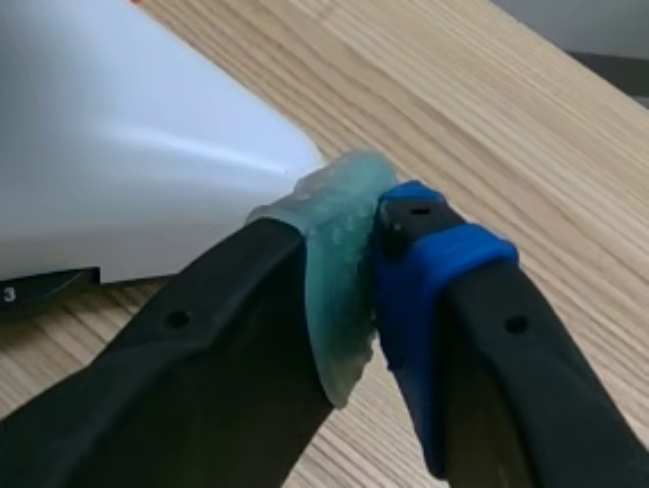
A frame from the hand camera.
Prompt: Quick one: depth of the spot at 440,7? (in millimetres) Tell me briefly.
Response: 394 mm, roughly.

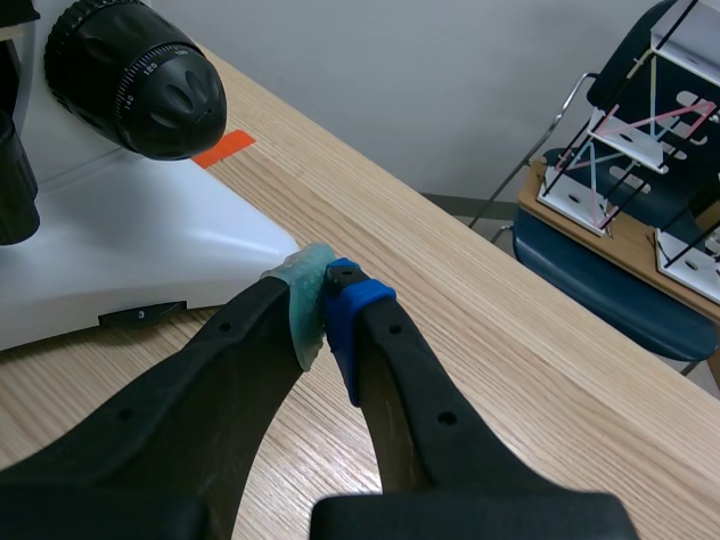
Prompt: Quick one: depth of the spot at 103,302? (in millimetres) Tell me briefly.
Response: 223 mm, roughly.

